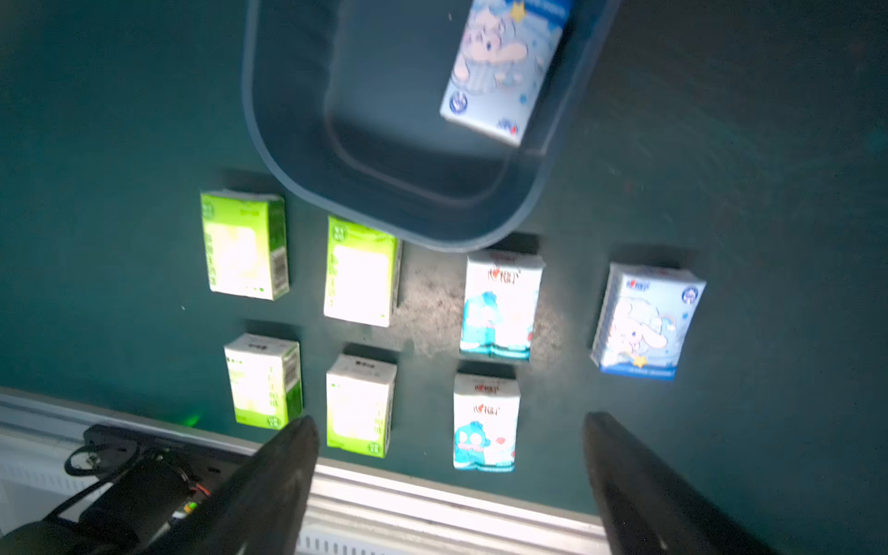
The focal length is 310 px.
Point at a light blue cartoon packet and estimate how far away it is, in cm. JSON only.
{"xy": [652, 297], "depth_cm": 21.0}
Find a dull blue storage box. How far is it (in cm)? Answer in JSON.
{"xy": [349, 64], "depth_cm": 20.6}
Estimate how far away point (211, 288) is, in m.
0.269
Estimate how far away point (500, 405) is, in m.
0.244
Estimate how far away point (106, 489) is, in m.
0.311
